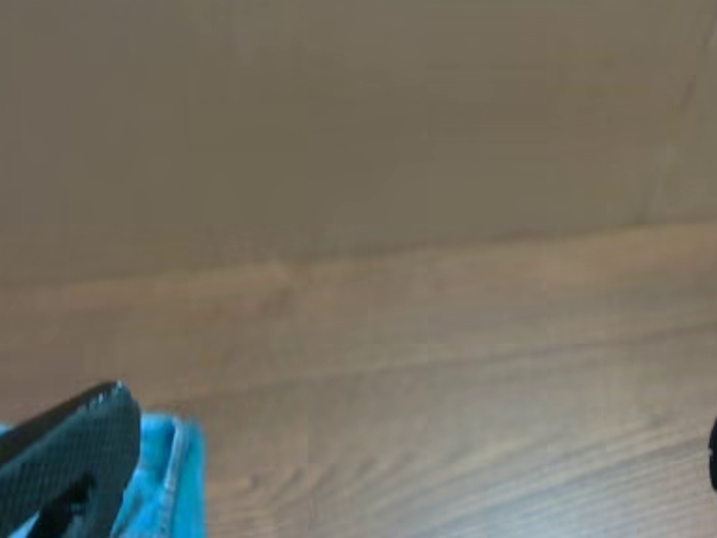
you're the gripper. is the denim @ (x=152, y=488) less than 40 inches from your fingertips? yes
